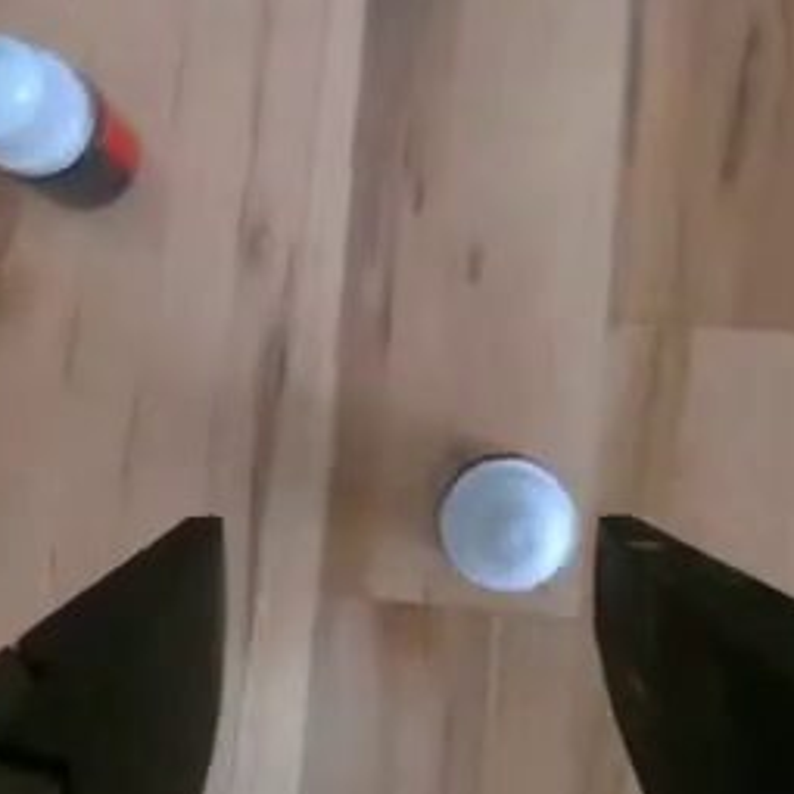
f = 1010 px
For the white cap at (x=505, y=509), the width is 2 cm.
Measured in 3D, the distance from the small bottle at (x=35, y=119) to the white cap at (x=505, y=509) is 8 cm.
